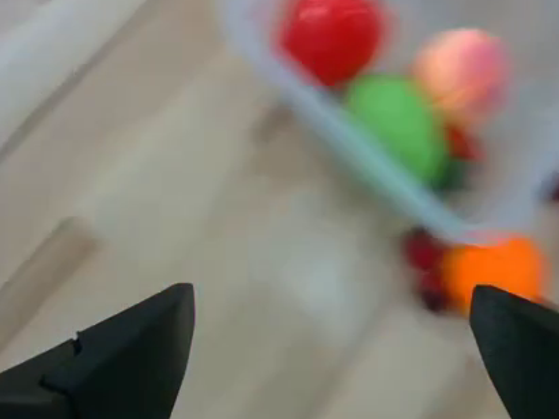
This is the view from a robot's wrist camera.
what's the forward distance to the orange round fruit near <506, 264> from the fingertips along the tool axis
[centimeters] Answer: approximately 11.7 centimeters
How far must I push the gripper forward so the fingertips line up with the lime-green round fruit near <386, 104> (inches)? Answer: approximately 5.1 inches
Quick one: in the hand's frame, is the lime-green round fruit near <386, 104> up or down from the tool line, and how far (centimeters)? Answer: 3.8 centimeters up
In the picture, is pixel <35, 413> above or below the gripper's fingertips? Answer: below
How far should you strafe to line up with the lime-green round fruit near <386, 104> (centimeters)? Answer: 3.5 centimeters to the right
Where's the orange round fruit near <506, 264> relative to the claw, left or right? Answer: right
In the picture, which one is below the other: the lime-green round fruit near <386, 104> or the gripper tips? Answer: the gripper tips
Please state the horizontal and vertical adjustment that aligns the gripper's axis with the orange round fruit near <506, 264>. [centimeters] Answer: 10.3 centimeters to the right / 4.3 centimeters down
